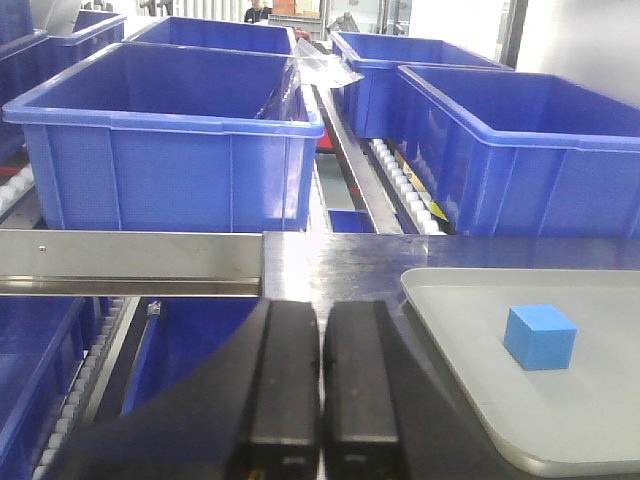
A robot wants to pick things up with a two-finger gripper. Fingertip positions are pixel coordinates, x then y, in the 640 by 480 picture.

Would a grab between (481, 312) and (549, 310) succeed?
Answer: No

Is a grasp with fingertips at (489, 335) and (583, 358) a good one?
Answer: Yes

